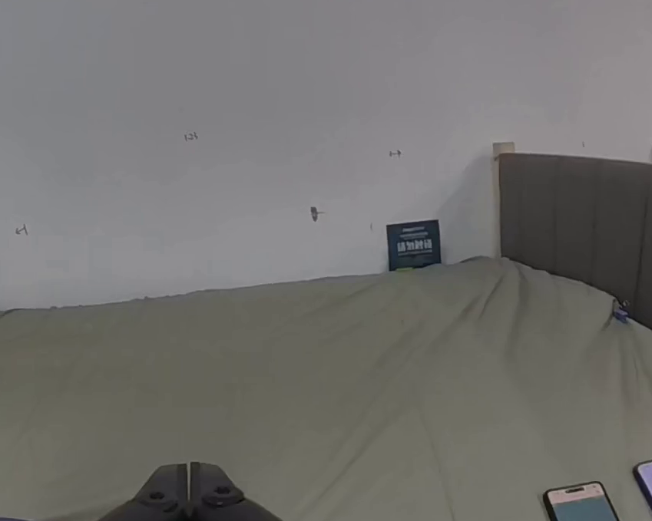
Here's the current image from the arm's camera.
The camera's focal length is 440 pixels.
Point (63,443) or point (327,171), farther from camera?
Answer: point (327,171)
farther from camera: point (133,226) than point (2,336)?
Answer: yes
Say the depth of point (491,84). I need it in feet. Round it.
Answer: I'd estimate 4 ft.
